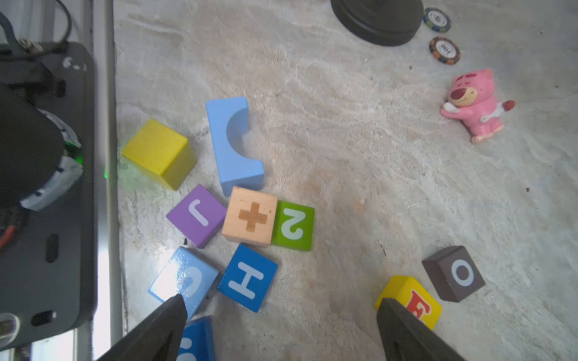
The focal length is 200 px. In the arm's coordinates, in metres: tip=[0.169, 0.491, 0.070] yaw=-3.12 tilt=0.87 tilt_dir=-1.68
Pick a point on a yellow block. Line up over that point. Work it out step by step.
Yellow block: pixel (410, 300)
Spot straight below the gripper: (270, 297)
Gap right in the picture ≈ 0.091 m
Gap up in the picture ≈ 0.000 m
Picture right, in the arm's axes = (cos(yaw), sin(yaw)) = (cos(-3.12), sin(-3.12)) = (-1.000, -0.022)
Picture up, in the arm's axes = (-sin(yaw), cos(yaw)) = (0.022, -1.000)
Move = gap right × picture right + gap up × picture up = 0.091 × (-1.000, -0.022) + 0.000 × (0.022, -1.000) = (-0.091, -0.002) m
Target = tip + move = (0.169, 0.491) + (-0.091, -0.002) = (0.078, 0.489) m
Distance to move = √((-0.091)² + (-0.002)²) = 0.091 m
Lined up to begin with (within 0.02 m)? 0.091 ≥ 0.02, so no
